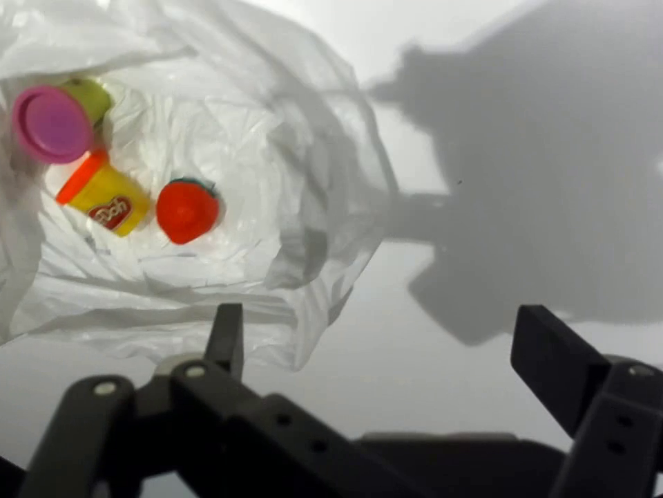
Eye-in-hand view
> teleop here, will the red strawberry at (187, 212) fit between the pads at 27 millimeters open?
No.
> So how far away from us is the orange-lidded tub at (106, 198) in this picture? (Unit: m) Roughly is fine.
Roughly 0.37 meters.
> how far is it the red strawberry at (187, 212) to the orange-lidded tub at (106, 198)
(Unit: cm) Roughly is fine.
Roughly 6 centimeters.
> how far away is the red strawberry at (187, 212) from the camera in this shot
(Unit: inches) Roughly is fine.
Roughly 15 inches.
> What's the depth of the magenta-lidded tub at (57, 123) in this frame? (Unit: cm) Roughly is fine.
Roughly 33 centimeters.
